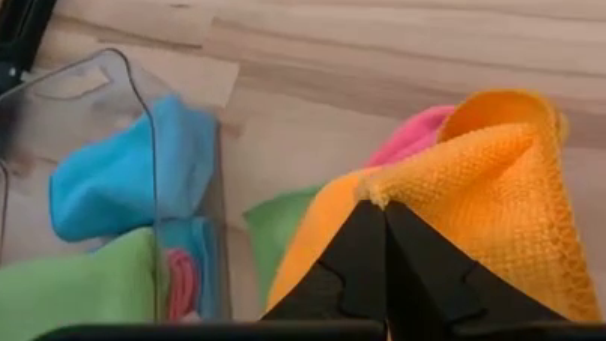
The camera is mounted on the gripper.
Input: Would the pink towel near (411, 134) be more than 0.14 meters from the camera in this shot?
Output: yes
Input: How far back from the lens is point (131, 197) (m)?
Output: Its depth is about 0.396 meters.
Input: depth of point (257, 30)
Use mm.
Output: That's 430 millimeters.
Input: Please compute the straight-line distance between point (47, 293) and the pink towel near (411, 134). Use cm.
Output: Around 26.2 centimeters.
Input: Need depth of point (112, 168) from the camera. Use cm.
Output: Its depth is about 41.8 centimeters.
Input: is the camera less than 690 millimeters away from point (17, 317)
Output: yes
